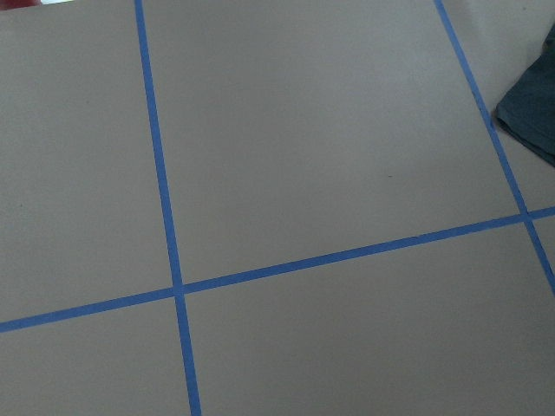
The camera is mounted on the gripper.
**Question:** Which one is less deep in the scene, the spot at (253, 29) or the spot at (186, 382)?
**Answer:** The spot at (186, 382)

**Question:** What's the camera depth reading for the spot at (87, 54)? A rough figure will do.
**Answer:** 501 millimetres

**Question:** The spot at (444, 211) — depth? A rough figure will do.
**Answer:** 463 millimetres

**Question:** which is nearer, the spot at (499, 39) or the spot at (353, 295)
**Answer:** The spot at (353, 295)

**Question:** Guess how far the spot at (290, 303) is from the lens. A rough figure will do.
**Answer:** 426 millimetres

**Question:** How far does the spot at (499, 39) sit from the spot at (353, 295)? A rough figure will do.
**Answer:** 402 millimetres

